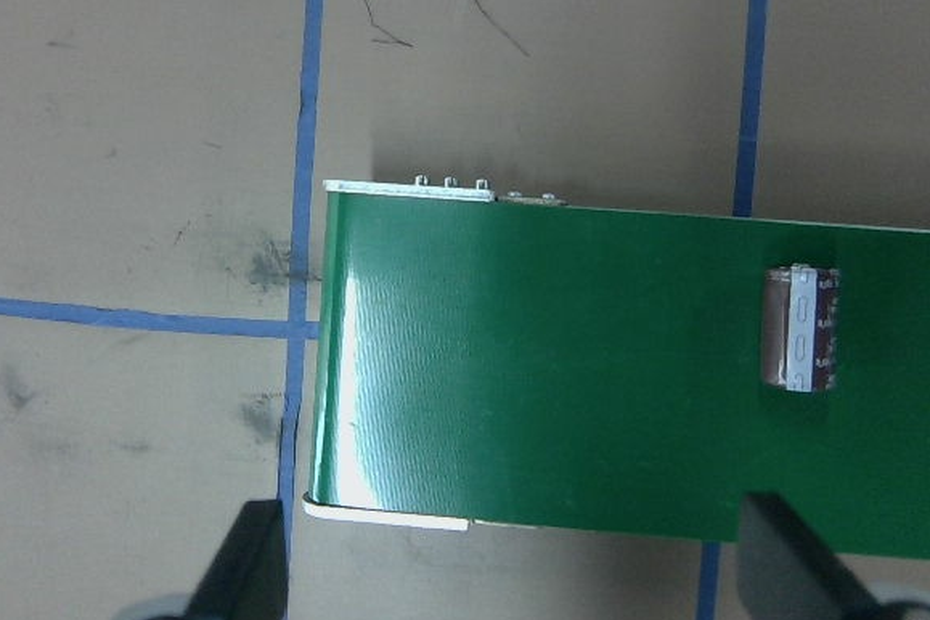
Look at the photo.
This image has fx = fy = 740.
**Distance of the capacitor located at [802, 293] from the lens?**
326 millimetres

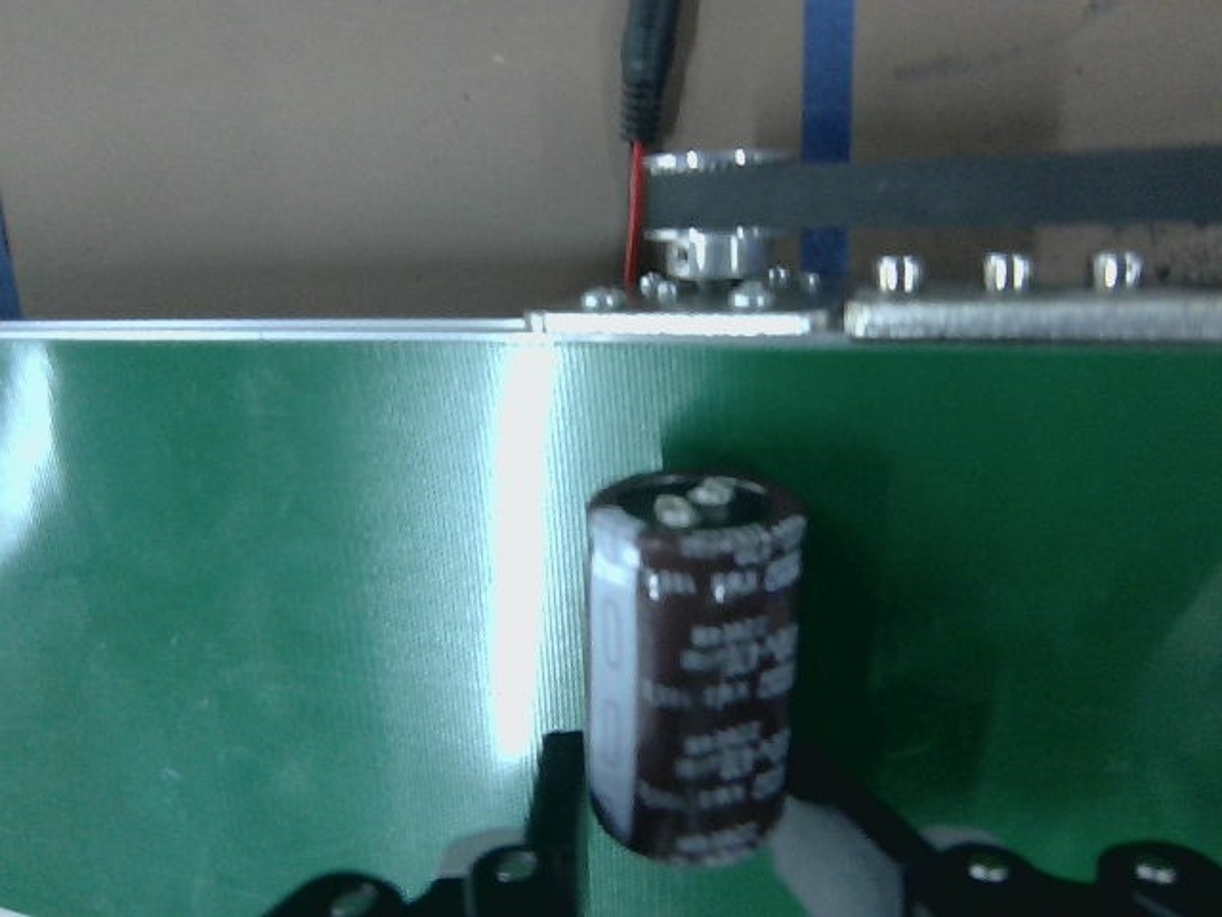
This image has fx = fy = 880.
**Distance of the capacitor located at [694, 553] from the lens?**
116 millimetres

